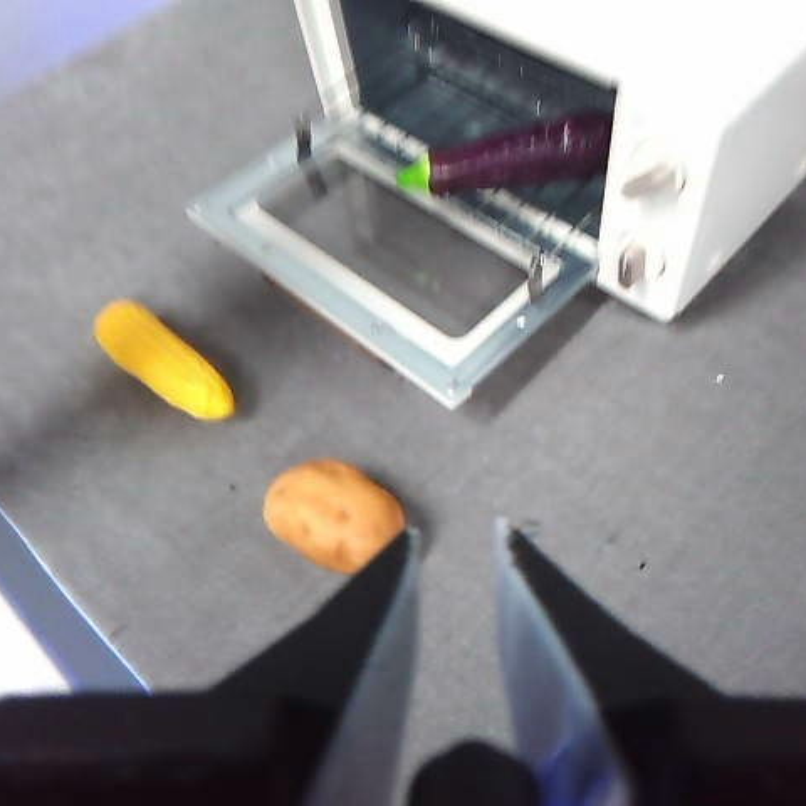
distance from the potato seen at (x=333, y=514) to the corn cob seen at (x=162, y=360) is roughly 19 centimeters
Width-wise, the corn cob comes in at 4 centimeters.
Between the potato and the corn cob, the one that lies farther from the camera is the corn cob.
